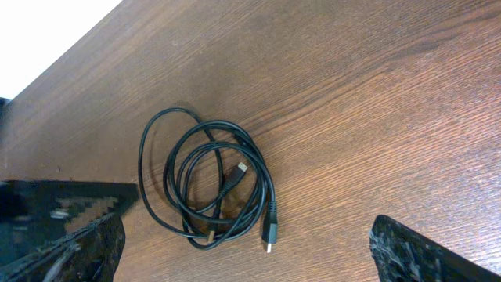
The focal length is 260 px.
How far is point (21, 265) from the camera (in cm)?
6.1
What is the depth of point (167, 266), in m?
0.330
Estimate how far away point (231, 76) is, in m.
0.355
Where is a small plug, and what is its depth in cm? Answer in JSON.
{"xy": [270, 225], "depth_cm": 26.8}
